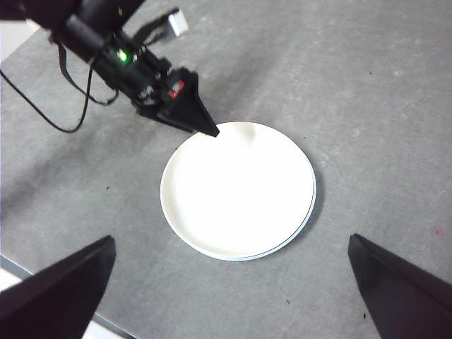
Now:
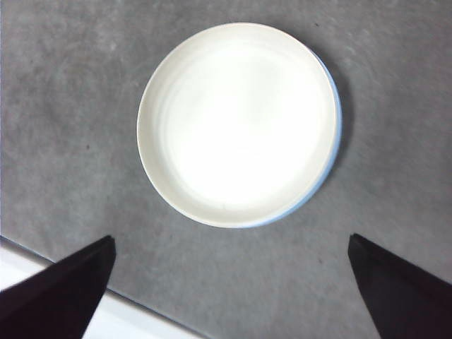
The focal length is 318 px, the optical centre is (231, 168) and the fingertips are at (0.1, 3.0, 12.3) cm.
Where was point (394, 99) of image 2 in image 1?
[352, 191]
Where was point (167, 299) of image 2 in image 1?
[146, 323]
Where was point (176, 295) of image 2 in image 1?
[154, 321]
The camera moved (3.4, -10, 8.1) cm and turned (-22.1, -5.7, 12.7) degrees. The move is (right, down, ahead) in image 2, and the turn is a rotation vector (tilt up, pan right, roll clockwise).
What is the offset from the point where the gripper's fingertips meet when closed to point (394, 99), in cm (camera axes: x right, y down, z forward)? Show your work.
Same point in image 1: (352, 191)
Lens distortion: small
With the camera's turn undone = (352, 191) rotated by (22.1, 5.7, -12.7) degrees = (387, 29)
Shift in y = 29 - 99 = -70 px
Pixels from centre = 29 - 168 = -139 px
Depth = (focal length × move down - pixels from centre × move ahead) / shift = (318 × (-10) - (-139) × 8.1) / (-70) = (-3180 - (-1125.9)) / (-70) = -2054.1 / (-70) = 29.3 cm
Right of the camera = (x - centre x) × depth / focal length = (394 - 231) × 29.3 / 318 = 15.0 cm
Down from the camera = (y - centre y) × depth / focal length = (99 - 168) × 29.3 / 318 = -6.4 cm
Offset = (right, down, depth) - fingertips = (15.0, -6.4, 29.3) - (0.1, 3.0, 12.3) = (14.9, -9.4, 17.0) cm
Would the fingertips close on that exact spot? no
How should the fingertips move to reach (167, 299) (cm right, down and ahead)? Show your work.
Same point in image 1: (146, 323)
Lens distortion: small
With the camera's turn undone = (146, 323) rotated by (22.1, 5.7, -12.7) degrees = (205, 198)
Shift in y = 198 - 299 = -101 px
Pixels from centre = 198 - 168 = 30 px
Depth = (focal length × move down - pixels from centre × move ahead) / shift = (318 × (-10) - 30 × 8.1) / (-101) = (-3180 - 243) / (-101) = -3423 / (-101) = 33.9 cm
Right of the camera = (x - centre x) × depth / focal length = (167 - 231) × 33.9 / 318 = -6.8 cm
Down from the camera = (y - centre y) × depth / focal length = (299 - 168) × 33.9 / 318 = 14.0 cm
Offset = (right, down, depth) - fingertips = (-6.8, 14.0, 33.9) - (0.1, 3.0, 12.3) = (-6.9, 11.0, 21.6) cm
Would the fingertips close on that exact spot? no
